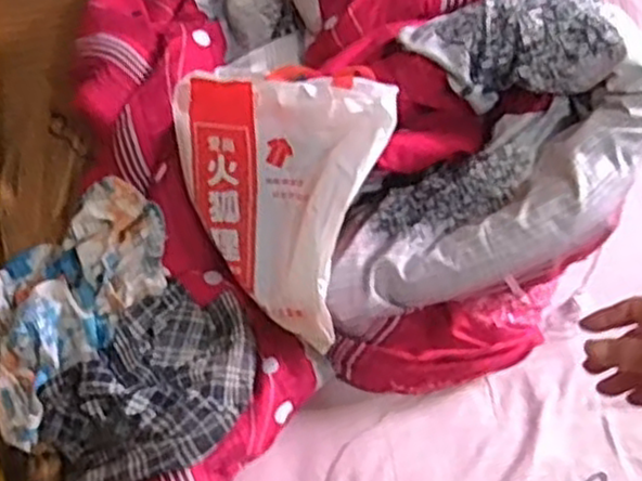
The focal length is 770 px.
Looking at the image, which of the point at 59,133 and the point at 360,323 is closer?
the point at 360,323

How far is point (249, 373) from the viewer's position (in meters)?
1.057

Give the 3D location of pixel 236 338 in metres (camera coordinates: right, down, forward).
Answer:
(-0.117, 0.137, 1.074)

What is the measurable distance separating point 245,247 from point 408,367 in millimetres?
292

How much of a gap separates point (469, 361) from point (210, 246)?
1.360ft

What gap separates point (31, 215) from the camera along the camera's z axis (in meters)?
1.269

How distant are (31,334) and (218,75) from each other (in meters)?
0.462

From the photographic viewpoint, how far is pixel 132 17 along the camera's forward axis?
4.224 feet

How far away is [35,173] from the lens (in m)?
1.300

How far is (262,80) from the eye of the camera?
1.011m

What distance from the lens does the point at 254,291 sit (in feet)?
3.641

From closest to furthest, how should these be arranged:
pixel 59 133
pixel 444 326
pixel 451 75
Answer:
1. pixel 451 75
2. pixel 444 326
3. pixel 59 133

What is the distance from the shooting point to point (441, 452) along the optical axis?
1.163 metres

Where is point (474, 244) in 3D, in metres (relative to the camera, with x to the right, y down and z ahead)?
(0.198, 0.005, 1.010)

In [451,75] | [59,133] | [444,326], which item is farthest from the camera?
[59,133]

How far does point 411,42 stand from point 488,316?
1.300ft

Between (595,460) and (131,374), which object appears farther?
(595,460)

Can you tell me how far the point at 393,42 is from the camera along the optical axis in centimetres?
108.0

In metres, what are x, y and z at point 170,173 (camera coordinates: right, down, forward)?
(-0.226, -0.100, 1.153)

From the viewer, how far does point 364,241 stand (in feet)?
3.589

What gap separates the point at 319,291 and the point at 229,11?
568 mm

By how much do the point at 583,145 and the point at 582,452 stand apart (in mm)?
486

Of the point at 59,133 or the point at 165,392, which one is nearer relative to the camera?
the point at 165,392
